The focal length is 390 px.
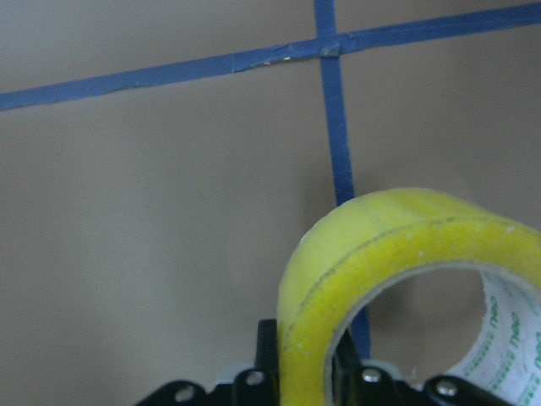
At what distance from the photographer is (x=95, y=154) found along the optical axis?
0.214 metres

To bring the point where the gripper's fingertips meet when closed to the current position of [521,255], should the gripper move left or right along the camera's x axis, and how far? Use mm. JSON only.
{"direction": "right", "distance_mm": 65}

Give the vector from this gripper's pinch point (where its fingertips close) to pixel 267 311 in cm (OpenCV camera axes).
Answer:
(-1.5, 0.3, 6.1)

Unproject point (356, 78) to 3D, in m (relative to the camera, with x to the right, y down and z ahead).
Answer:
(0.041, -0.062, 0.199)

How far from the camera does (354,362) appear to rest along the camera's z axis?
0.404 feet

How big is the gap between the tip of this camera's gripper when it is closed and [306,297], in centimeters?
4.8

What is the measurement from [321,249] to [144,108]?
128mm

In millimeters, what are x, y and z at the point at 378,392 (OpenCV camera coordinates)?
(28, 52, 105)

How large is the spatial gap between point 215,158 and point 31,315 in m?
0.146

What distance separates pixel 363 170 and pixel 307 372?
11.3cm

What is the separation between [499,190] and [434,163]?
0.120ft

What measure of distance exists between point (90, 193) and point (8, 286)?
0.078 m

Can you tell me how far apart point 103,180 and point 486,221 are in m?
0.188

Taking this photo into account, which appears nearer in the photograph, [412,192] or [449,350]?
[412,192]

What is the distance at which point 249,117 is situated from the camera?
20.5cm

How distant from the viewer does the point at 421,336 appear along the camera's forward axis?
217 millimetres

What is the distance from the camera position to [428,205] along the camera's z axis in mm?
148

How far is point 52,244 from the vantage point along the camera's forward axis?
223 mm

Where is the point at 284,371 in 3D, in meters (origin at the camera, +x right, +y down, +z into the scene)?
(0.003, 0.055, 0.126)

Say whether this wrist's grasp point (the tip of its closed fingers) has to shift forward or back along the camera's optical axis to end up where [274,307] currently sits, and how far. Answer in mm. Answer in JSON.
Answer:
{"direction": "forward", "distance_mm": 61}

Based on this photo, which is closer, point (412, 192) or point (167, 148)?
point (412, 192)

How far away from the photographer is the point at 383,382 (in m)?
0.110

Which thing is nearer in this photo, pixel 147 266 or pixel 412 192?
pixel 412 192

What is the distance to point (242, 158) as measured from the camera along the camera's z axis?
20.9 centimetres

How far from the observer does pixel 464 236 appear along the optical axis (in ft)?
0.380
